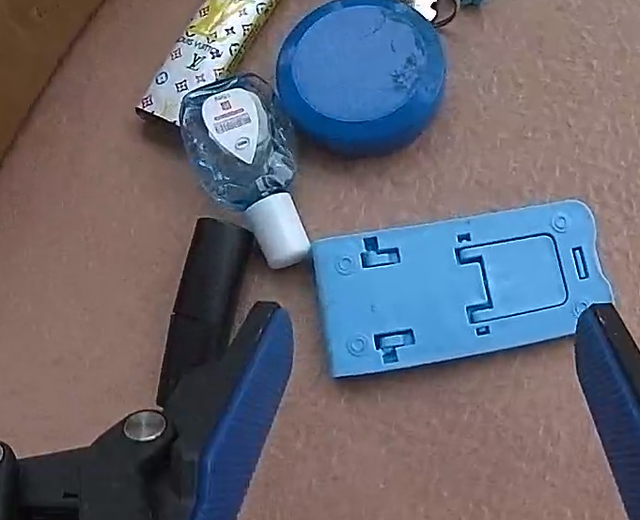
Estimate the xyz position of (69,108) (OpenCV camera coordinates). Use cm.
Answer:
(-8.2, -4.4, 16.7)

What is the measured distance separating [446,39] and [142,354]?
0.120 meters

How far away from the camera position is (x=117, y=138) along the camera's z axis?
0.162 m

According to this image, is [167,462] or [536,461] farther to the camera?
[536,461]

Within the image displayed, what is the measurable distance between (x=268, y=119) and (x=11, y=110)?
89 mm

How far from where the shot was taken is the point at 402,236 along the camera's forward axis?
0.440 feet

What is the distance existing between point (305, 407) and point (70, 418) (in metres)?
0.067

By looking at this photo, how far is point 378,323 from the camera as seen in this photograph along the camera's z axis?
0.131 metres

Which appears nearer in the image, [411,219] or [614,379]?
[614,379]

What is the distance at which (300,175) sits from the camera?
0.488 ft

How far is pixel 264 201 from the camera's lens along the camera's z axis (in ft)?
0.448

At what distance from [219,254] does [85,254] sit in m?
0.047

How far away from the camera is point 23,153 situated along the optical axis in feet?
0.546

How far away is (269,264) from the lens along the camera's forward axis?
139mm

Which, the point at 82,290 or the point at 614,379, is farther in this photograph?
the point at 82,290

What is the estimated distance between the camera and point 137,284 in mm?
150

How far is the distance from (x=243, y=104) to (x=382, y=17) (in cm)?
4.4

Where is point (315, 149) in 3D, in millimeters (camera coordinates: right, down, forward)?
(-1, -29, 149)

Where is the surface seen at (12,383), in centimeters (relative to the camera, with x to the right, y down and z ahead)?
(-9.1, 4.0, 15.0)

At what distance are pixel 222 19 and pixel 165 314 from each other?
0.083 m

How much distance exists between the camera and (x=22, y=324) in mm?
153
